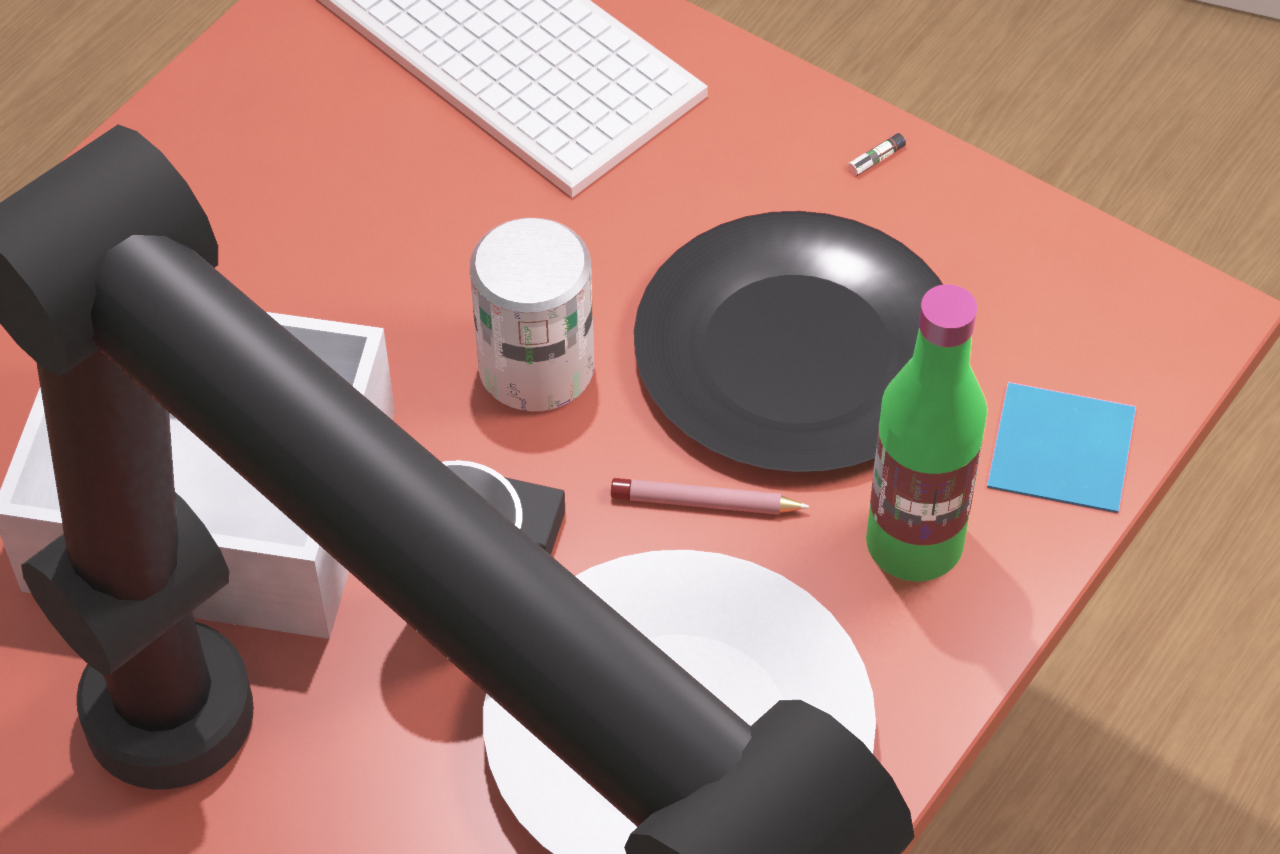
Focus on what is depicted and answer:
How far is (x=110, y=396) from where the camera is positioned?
1177 mm

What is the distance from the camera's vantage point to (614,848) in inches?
57.97

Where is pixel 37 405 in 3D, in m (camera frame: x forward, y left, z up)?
(1.562, 0.358, 0.013)

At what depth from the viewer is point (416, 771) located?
4.973 feet

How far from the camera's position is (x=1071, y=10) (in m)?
2.939

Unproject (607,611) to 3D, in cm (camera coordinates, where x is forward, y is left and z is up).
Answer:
(102.3, 1.3, -7.2)

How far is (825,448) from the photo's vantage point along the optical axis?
1.631 meters

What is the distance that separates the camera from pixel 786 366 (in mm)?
1679

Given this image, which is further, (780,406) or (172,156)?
(172,156)

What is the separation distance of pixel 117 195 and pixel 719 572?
578 millimetres

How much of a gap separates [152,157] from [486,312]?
0.508 metres

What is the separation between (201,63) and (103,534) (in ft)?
2.041

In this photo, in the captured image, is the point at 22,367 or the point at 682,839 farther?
the point at 22,367

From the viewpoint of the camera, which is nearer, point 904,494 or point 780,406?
point 904,494

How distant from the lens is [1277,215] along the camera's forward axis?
2.765m

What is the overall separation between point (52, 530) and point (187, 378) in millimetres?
488

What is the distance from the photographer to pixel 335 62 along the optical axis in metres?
1.840
